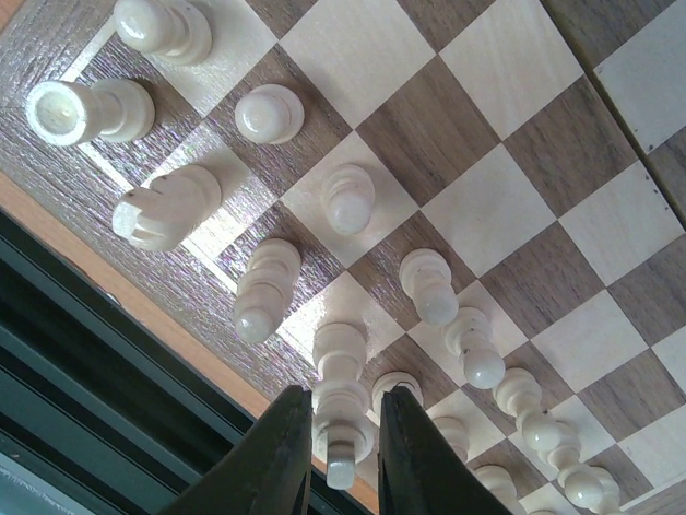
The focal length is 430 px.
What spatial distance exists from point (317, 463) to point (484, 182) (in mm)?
143

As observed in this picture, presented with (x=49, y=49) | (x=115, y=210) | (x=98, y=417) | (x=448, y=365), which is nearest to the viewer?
(x=115, y=210)

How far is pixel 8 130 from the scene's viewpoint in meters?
0.122

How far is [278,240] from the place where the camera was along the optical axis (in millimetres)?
132

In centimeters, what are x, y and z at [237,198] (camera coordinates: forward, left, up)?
(12.9, 3.2, 1.8)

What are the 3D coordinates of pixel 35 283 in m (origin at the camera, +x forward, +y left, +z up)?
(0.189, 0.136, -0.012)

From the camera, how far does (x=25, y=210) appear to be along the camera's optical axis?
15.5cm

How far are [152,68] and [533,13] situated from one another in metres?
0.103

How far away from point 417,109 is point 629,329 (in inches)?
4.10

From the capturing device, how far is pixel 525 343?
146 millimetres

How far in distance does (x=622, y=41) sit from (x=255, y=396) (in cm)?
17.3

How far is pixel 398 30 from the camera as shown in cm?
11.2

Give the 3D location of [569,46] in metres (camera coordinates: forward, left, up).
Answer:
(0.113, -0.061, 0.057)

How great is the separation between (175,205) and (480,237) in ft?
0.290

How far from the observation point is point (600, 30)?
112 mm

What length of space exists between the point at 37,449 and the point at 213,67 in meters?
0.193

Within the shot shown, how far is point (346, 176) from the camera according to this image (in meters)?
0.118

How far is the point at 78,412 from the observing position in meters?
0.190

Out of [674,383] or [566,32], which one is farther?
[674,383]

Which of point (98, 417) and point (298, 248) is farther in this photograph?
point (98, 417)

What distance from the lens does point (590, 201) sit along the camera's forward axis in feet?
0.421

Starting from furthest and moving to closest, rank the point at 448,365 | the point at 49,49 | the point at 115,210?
1. the point at 448,365
2. the point at 49,49
3. the point at 115,210

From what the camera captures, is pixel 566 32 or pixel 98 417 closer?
pixel 566 32
